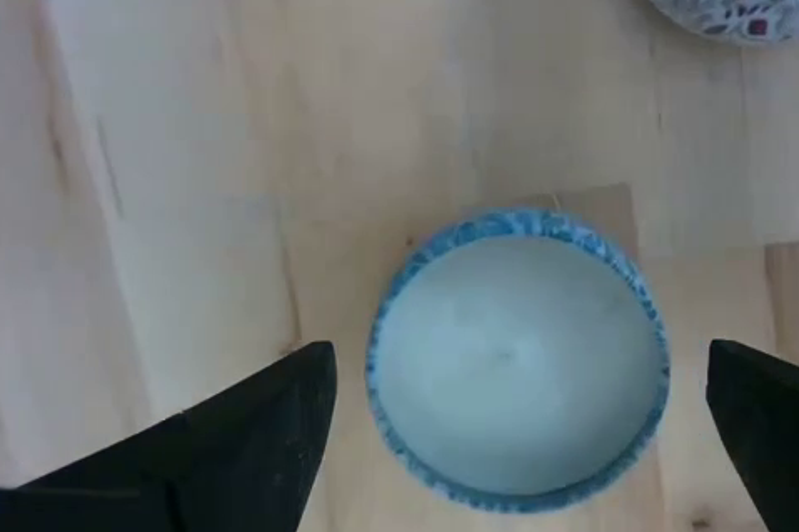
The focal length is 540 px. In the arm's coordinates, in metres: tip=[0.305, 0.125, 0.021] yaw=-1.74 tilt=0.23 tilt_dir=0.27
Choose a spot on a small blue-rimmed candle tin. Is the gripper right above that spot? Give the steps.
Small blue-rimmed candle tin: at (519, 367)
Where the gripper would land: (533, 371)
Offset right in the image ~ -0.003 m
Offset up in the image ~ 0.000 m
Image right, in the arm's axes = (cos(yaw), sin(yaw)) = (cos(-1.74), sin(-1.74)) = (-0.168, -0.986)
Image up, in the arm's axes = (-sin(yaw), cos(yaw)) = (0.986, -0.168)
Move = offset right * image right + offset up * image up = -0.003 * (-0.168, -0.986) + 0.000 * (0.986, -0.168) = (0.001, 0.003) m
New position = tip + move = (0.305, 0.125) + (0.001, 0.003) = (0.306, 0.128) m
Distance to move = sqrt(0.001**2 + 0.003**2) = 0.003 m
Lined up (within 0.02 m)? 0.003 < 0.02, so yes
